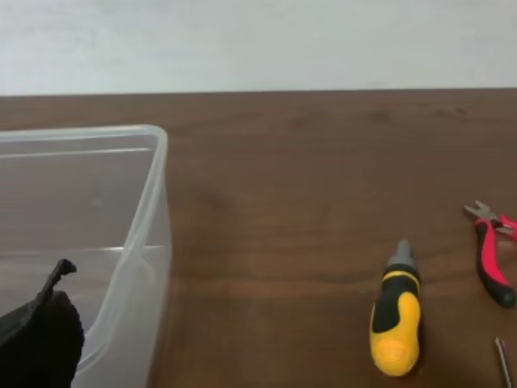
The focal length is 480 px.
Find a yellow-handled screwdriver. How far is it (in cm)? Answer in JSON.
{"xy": [396, 310], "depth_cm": 27.3}
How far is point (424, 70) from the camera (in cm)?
60.2
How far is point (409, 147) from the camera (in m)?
0.491
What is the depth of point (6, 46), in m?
0.574
